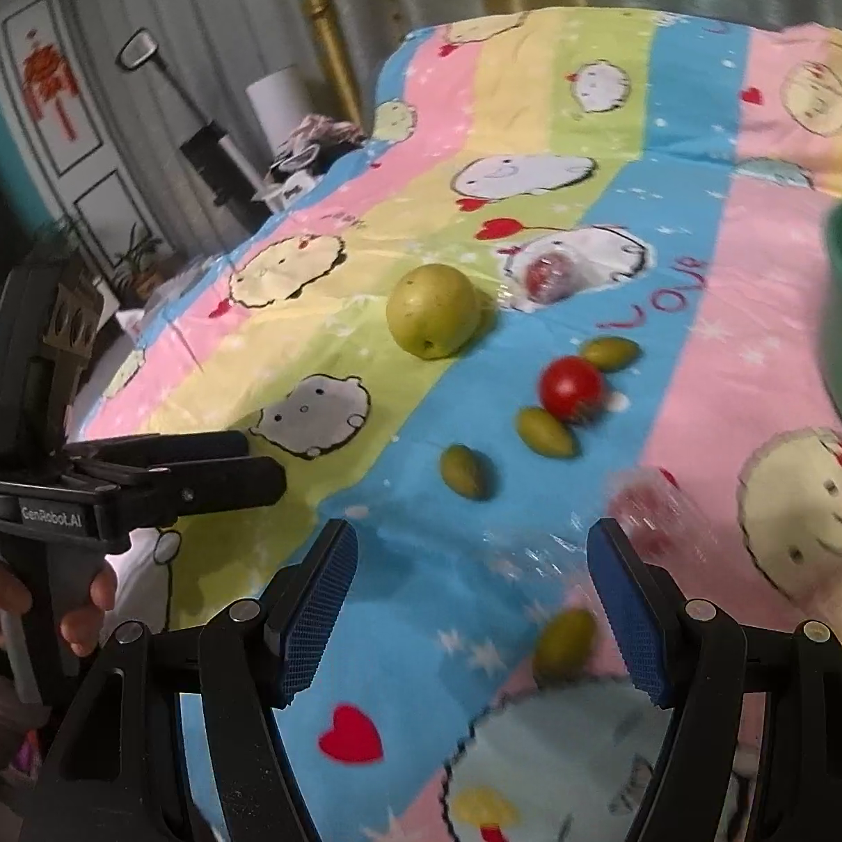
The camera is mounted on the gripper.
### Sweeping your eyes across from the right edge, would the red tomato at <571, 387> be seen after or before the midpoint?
Before

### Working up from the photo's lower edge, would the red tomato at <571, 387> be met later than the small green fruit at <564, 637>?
Yes

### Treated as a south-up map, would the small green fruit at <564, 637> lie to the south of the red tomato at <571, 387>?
No

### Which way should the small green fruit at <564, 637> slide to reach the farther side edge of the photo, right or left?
Left

